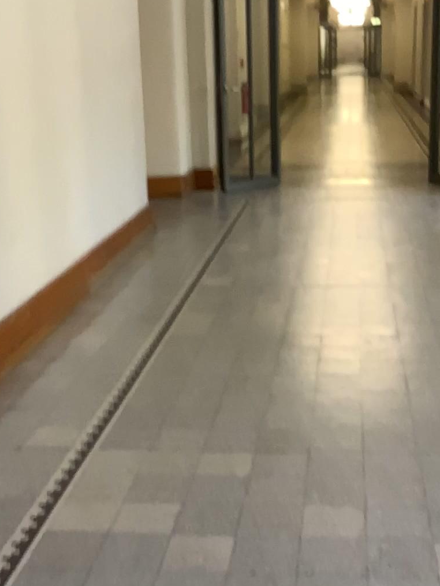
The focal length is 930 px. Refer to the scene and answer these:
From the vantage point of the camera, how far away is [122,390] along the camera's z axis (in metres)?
4.19

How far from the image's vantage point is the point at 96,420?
3.86 meters

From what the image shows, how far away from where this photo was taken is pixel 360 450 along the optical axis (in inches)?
136

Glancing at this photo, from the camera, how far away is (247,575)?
8.86ft

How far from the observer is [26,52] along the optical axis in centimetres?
476

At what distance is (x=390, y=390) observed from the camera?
4.04 m

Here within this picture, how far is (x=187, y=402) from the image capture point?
4.01 metres

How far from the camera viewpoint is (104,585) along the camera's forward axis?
106 inches

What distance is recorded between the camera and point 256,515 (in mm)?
3032
